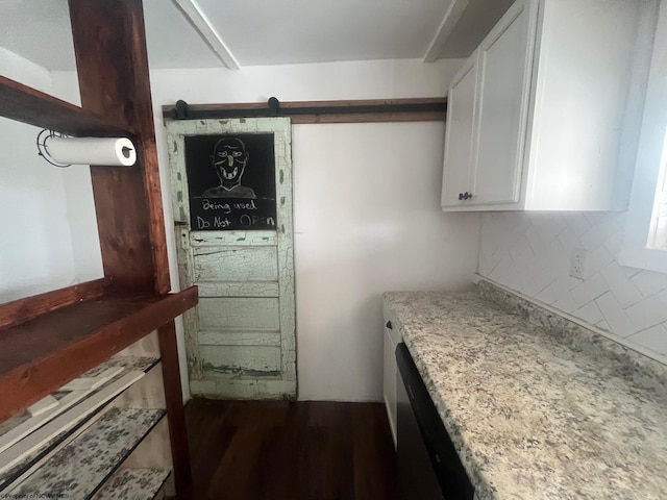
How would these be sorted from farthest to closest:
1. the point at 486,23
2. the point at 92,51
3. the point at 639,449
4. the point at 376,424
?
the point at 376,424 > the point at 486,23 > the point at 92,51 > the point at 639,449

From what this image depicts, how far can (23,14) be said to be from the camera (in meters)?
1.24

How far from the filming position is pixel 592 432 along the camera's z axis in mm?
630

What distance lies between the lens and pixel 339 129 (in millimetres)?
1757

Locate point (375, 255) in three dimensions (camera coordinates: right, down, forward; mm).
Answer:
(296, 40, 1859)

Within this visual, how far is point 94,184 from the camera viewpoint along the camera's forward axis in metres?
1.08

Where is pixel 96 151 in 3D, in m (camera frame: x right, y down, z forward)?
(-0.80, -0.33, 0.90)

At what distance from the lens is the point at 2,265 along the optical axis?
4.87 ft

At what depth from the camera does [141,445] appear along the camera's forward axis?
118 cm

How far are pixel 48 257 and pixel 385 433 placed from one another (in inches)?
97.9

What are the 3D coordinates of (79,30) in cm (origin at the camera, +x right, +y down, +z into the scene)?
(-96, -83, 100)

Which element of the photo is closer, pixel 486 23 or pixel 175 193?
pixel 486 23

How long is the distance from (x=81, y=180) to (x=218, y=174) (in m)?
1.00

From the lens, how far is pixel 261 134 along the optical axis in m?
1.74

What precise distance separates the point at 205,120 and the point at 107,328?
4.81ft

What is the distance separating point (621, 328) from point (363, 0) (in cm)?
166

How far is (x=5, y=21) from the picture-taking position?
128cm

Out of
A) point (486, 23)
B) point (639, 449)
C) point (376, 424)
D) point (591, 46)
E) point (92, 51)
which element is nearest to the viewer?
point (639, 449)

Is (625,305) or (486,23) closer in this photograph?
(625,305)

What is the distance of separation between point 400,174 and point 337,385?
160 centimetres

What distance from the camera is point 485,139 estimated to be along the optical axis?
3.76ft

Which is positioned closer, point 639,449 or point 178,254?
point 639,449

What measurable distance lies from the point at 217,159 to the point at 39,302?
1.20 m
